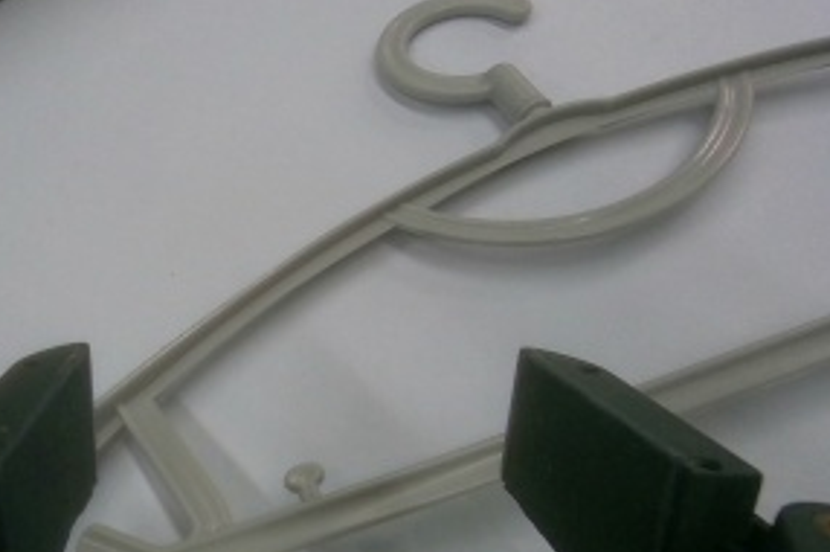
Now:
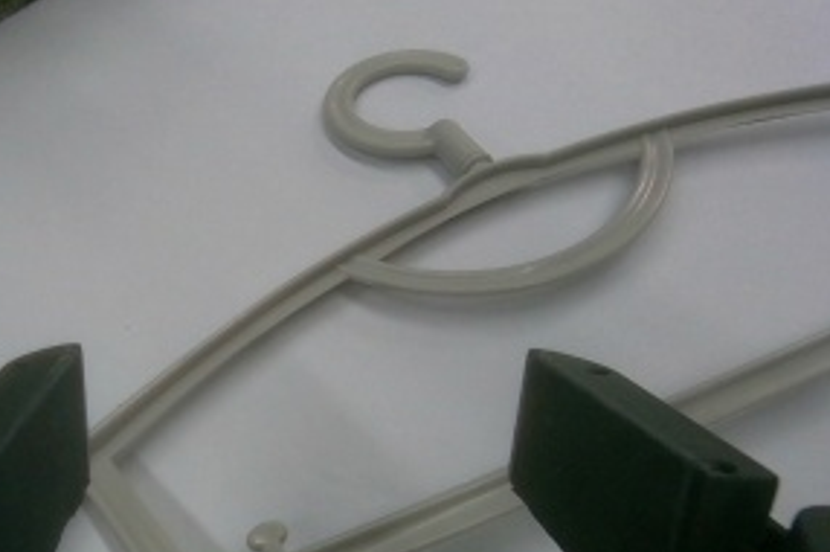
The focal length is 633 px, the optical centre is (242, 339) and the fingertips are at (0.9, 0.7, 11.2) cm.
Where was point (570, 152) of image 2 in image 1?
[637, 97]
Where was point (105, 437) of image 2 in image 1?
[145, 380]
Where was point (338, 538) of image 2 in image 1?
[370, 483]
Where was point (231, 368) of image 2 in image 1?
[273, 315]
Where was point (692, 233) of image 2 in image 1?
[768, 183]
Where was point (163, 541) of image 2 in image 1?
[203, 478]
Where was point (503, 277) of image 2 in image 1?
[557, 227]
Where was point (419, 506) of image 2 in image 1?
[447, 457]
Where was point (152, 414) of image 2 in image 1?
[193, 357]
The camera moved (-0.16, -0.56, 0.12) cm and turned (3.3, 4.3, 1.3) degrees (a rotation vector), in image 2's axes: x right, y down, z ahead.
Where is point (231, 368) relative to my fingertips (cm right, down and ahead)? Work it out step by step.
In image 1: (273, 315)
Lens distortion: small
Without the rotation = (273, 315) rotated by (-3.3, -4.3, -1.3) degrees = (225, 351)
Disparity in y = 351 − 368 = -17 px
Pixels from centre = 351 − 339 = 12 px
Depth = (focal length × move down − pixels from centre × move ahead) / disparity = (633 × (-0.56) − 12 × 0.12) / (-17) = (-354.48 − 1.44) / (-17) = -355.92 / (-17) = 20.9 cm
Right of the camera = (x − centre x) × depth / focal length = (231 − 242) × 20.9 / 633 = -0.4 cm
Down from the camera = (y − centre y) × depth / focal length = (368 − 339) × 20.9 / 633 = 1.0 cm
Offset = (right, down, depth) − fingertips = (-0.4, 1.0, 20.9) − (0.9, 0.7, 11.2) = (-1.3, 0.3, 9.7) cm
Between the fingers? no
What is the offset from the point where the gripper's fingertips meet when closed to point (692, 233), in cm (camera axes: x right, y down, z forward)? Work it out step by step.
In image 1: (768, 183)
Lens distortion: small, but the point shifts too little to triangulate reliably
Estimated depth ≈ 20.4 cm
Right of the camera = (x − centre x) × depth / focal length = (692 − 242) × 20.4 / 633 = 14.5 cm
Down from the camera = (y − centre y) × depth / focal length = (233 − 339) × 20.4 / 633 = -3.4 cm
Offset = (right, down, depth) − fingertips = (14.5, -3.4, 20.4) − (0.9, 0.7, 11.2) = (13.6, -4.1, 9.2) cm
Between the fingers? no
